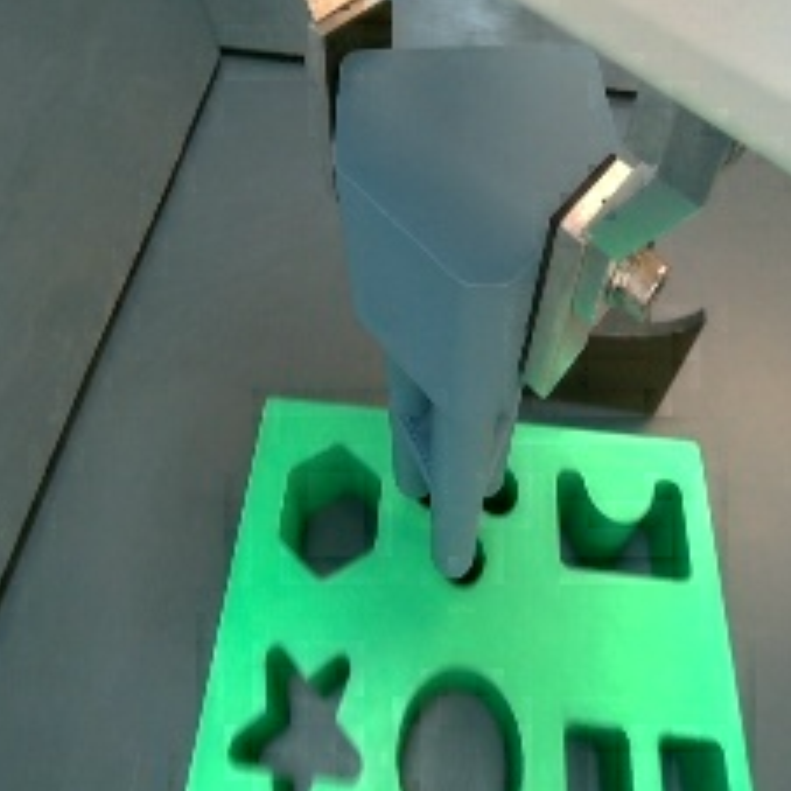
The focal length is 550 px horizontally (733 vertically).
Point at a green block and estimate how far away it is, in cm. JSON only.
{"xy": [575, 652], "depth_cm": 24.1}
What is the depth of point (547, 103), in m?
0.146
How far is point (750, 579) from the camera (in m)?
0.300
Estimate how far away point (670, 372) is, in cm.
31.3
